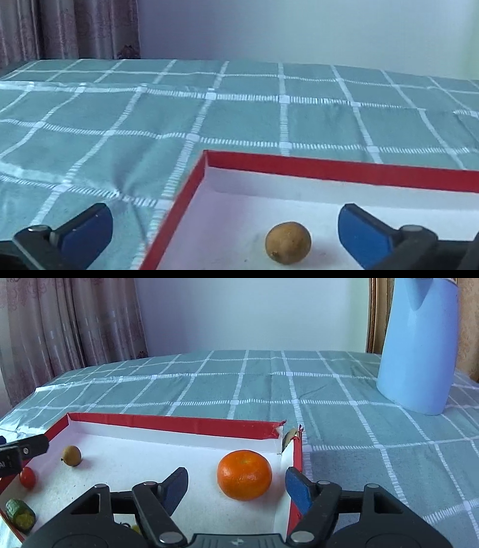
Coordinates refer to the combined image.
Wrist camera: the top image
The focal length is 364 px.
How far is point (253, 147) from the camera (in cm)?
34.8
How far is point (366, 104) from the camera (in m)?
0.45
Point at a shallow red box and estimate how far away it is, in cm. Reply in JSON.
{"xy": [358, 172], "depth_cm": 25.2}
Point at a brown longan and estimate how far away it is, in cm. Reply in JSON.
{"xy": [288, 243], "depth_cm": 19.7}
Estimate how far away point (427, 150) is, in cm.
33.7
